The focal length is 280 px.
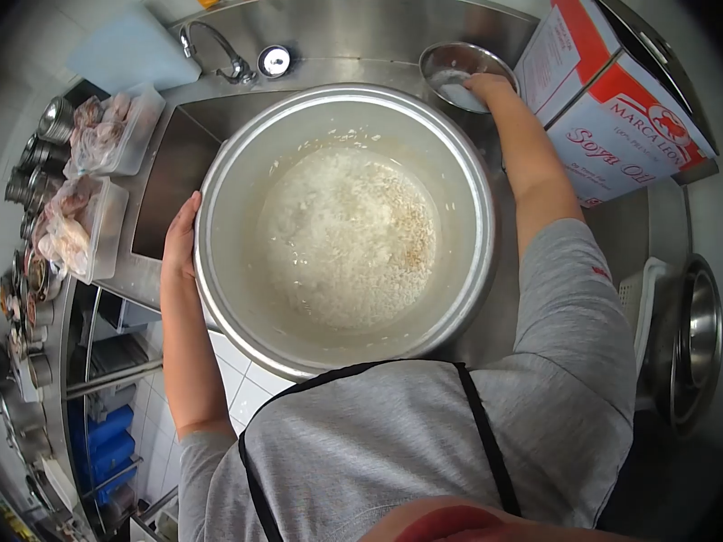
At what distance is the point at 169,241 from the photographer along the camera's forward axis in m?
0.294

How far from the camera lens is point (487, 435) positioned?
0.152 meters

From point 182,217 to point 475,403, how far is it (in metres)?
0.377

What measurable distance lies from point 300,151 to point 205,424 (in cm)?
42.7

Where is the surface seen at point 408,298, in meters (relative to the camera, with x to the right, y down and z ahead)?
(0.075, 0.043, 0.440)

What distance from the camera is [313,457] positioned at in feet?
0.578

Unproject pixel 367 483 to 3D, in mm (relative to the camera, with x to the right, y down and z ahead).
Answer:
(5, 148, 152)

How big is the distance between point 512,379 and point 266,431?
197 millimetres

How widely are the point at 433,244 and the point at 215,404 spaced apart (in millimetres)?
398

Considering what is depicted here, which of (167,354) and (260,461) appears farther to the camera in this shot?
(167,354)

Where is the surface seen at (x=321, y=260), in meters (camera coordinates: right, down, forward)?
(-0.064, -0.017, 0.446)

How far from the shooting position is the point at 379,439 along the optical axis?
182 mm

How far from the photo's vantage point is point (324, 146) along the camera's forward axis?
0.439m

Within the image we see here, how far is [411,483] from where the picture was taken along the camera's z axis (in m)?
0.140

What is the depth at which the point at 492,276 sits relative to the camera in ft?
0.912

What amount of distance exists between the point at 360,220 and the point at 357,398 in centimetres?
29.0

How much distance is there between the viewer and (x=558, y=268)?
17.8 cm

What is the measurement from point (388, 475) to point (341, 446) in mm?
43

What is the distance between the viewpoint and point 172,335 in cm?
27.7
